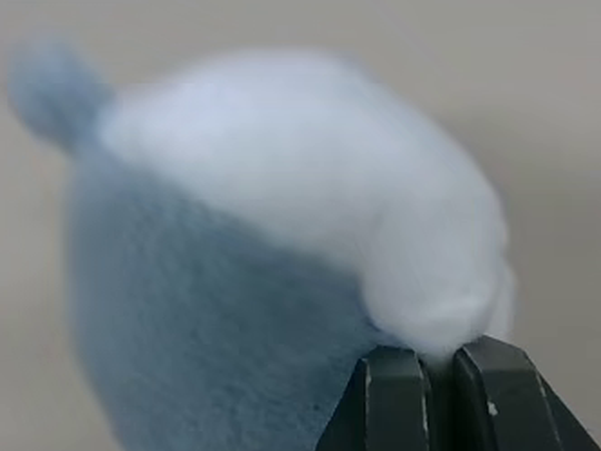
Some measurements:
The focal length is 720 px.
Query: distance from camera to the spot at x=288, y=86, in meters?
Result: About 0.092 meters from the camera.
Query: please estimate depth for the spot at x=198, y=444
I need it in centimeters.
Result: I'd estimate 9.6 centimeters.
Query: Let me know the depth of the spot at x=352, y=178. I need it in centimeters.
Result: The depth is 8.8 centimeters.
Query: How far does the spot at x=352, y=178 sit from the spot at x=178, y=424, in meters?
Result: Looks like 0.041 meters.
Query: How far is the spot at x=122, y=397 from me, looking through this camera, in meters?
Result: Its depth is about 0.101 meters.
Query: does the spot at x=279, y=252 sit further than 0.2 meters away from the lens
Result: no
